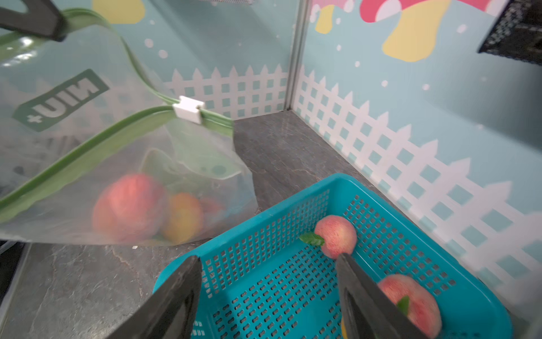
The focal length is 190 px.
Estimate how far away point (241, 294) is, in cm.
30.6
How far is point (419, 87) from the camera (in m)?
0.41
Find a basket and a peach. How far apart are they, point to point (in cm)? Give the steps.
Basket: pixel (270, 294), depth: about 30.8 cm
Peach: pixel (398, 285), depth: about 27.5 cm
Gap across the image: about 18.9 cm
Depth gap = 30.8 - 27.5 = 3.3 cm
Total distance = sqrt(gap across the image^2 + depth gap^2) = sqrt(18.9^2 + 3.3^2) = 19.2 cm
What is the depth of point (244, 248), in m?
0.29
